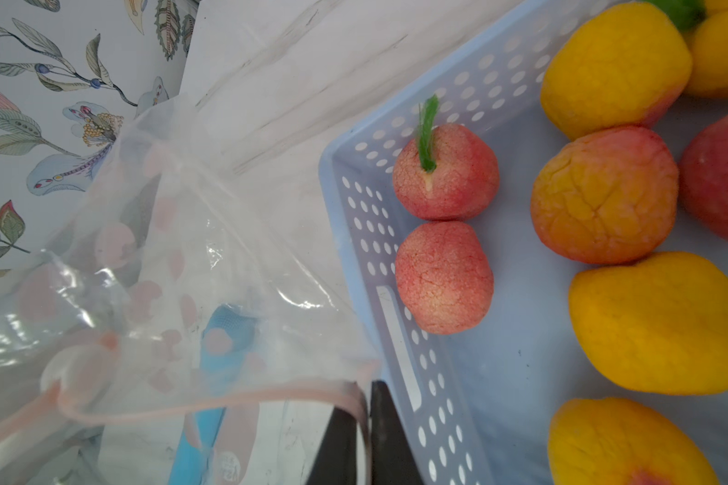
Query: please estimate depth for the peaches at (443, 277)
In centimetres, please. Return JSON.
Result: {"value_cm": 17.3}
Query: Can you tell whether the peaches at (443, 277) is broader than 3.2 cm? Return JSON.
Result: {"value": true}
